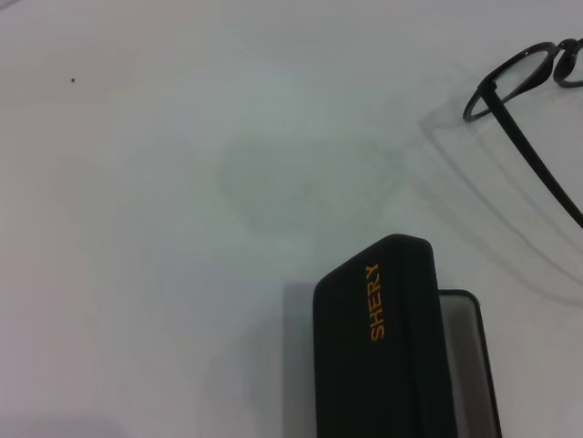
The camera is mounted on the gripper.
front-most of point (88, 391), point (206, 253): Point (88, 391).
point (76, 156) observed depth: 29.2 cm.
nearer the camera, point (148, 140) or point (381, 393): Point (381, 393).
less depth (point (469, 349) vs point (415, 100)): Point (469, 349).
